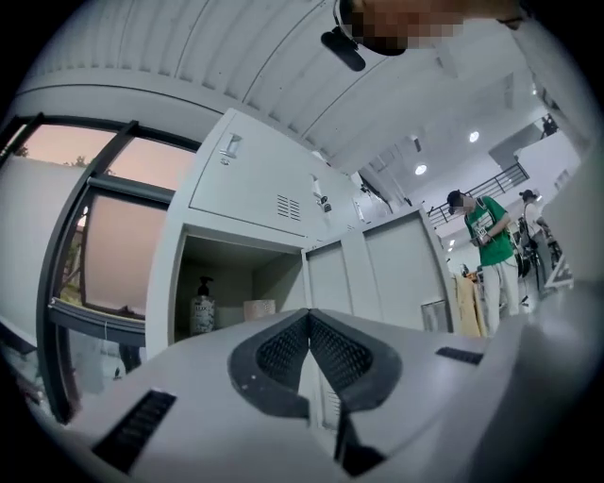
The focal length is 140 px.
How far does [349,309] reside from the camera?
23.3cm

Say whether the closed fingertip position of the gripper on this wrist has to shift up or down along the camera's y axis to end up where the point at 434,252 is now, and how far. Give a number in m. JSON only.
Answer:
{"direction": "up", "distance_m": 0.036}

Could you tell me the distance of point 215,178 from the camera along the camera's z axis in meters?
0.24

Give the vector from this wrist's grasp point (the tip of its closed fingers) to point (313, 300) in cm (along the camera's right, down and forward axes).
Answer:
(1.3, 7.4, 18.1)

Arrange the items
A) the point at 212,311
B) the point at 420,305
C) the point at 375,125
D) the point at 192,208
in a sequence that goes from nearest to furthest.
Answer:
the point at 420,305
the point at 192,208
the point at 212,311
the point at 375,125

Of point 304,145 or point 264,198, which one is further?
point 304,145

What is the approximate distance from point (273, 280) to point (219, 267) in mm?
240

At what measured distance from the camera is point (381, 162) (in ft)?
13.49

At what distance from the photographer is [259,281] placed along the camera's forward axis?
21.25 inches

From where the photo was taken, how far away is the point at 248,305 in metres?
0.30

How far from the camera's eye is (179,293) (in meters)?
0.40

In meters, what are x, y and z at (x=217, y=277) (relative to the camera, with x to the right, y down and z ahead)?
(-0.348, 0.148, 0.513)

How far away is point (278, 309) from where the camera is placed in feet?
1.31

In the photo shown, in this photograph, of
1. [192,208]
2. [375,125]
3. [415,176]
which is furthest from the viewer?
[415,176]

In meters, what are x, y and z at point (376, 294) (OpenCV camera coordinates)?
(0.115, 0.086, 0.206)

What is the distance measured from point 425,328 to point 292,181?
447 mm

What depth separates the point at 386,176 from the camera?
15.346ft

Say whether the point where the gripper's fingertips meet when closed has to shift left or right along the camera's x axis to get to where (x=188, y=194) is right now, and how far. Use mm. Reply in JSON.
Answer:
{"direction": "left", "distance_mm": 208}

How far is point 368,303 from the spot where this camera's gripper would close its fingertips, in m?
0.15

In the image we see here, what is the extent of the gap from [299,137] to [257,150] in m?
1.39

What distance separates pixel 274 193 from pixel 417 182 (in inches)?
275.95

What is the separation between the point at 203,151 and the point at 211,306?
403 millimetres

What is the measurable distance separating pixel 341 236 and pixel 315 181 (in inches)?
11.70

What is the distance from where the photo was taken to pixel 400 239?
0.703 ft

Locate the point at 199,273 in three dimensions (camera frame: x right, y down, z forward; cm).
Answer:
(-40.3, 12.4, 47.2)

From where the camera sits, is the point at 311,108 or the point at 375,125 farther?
the point at 375,125

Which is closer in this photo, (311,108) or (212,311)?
(212,311)
